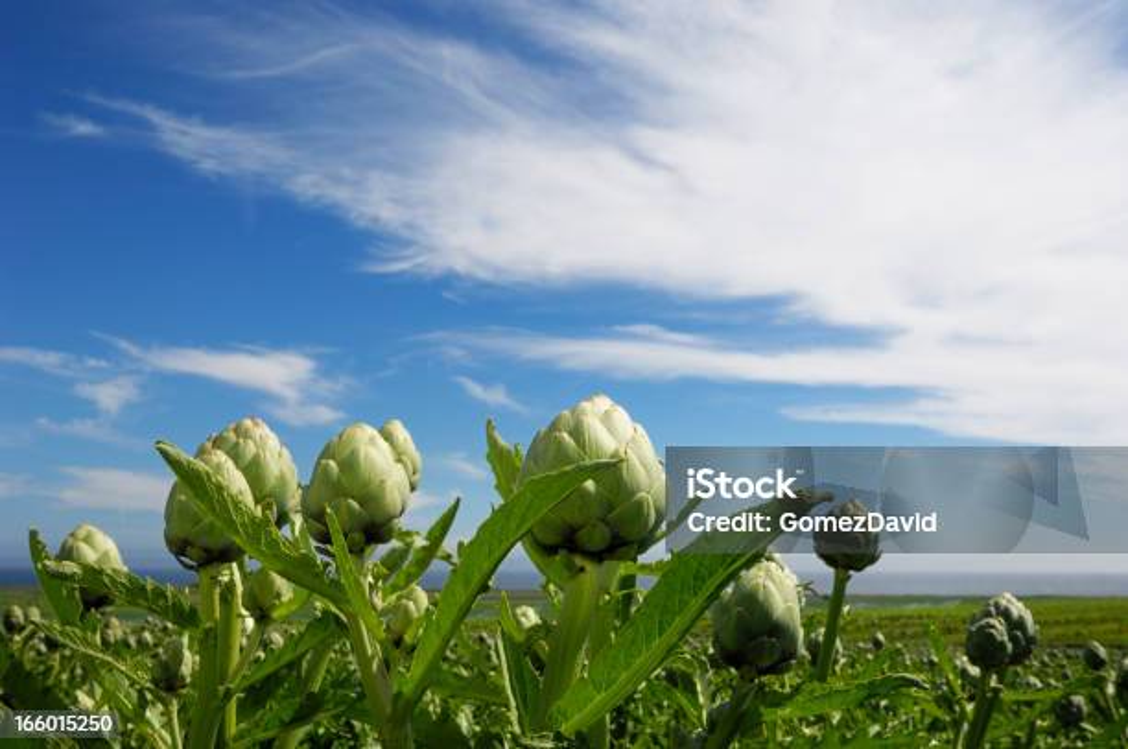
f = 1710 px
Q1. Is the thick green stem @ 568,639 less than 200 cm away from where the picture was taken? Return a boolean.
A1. true

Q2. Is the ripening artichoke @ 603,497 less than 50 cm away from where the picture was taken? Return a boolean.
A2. false

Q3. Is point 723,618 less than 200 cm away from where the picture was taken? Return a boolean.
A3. true

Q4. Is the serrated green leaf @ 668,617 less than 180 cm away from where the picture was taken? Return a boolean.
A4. true

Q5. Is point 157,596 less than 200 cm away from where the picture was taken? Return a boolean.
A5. true

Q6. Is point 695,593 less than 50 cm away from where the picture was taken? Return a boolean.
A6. false

